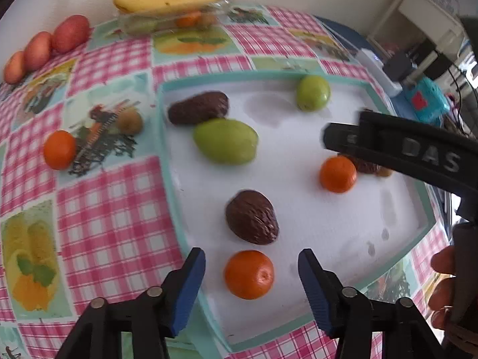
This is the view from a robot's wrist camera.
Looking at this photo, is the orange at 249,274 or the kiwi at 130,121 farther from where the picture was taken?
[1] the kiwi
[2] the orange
1
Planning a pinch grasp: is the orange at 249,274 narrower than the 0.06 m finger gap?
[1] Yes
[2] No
1
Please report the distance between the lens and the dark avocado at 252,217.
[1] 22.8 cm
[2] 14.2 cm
2
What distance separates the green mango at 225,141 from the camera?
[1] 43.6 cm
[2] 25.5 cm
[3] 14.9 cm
3
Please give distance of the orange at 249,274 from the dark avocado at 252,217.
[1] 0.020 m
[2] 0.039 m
2
